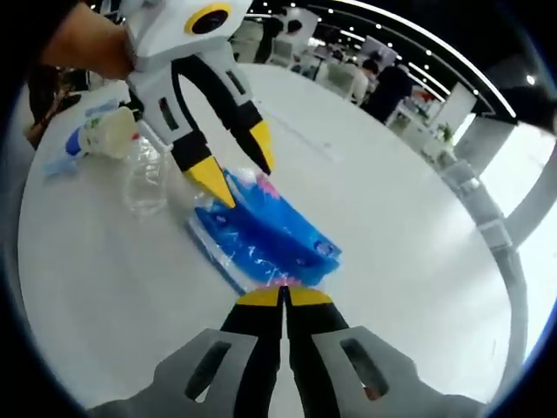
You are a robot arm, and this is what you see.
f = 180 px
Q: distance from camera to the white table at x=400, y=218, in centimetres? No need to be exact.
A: Around 28 centimetres.
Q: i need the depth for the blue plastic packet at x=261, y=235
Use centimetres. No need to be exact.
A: Around 16 centimetres.
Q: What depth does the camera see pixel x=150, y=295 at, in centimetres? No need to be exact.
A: Looks like 11 centimetres.
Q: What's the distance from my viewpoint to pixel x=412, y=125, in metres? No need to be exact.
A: The camera is 2.03 metres from pixel x=412, y=125.
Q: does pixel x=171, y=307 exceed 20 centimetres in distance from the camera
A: no
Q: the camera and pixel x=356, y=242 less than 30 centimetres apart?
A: yes
